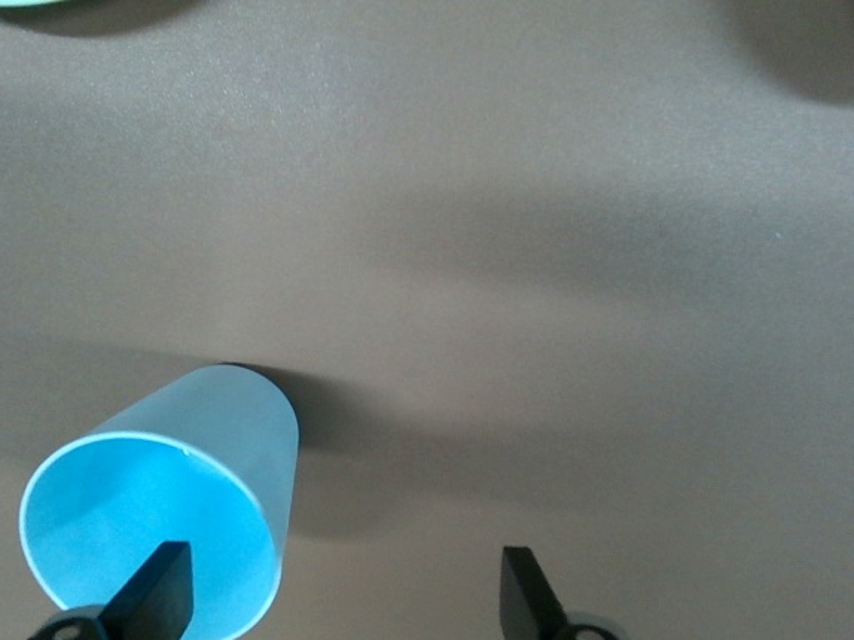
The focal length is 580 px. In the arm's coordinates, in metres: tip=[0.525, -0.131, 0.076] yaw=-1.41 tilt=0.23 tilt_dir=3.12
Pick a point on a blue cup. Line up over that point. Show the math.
Blue cup: at (167, 472)
Where the gripper would land: (366, 449)
Offset right in the image: about -0.082 m
Offset up in the image: about -0.004 m
Image right, in the arm's axes = (cos(yaw), sin(yaw)) = (cos(-1.41), sin(-1.41)) = (0.160, -0.987)
Image up, in the arm's axes = (-sin(yaw), cos(yaw)) = (0.987, 0.160)
Move = offset right * image right + offset up * image up = -0.082 * (0.160, -0.987) + (-0.004) * (0.987, 0.160) = (-0.017, 0.080) m
New position = tip + move = (0.525, -0.131) + (-0.017, 0.080) = (0.508, -0.051) m
Length of the move = sqrt((-0.017)^2 + 0.080^2) = 0.082 m
Lined up already (within 0.02 m)? 0.082 >= 0.02, so no
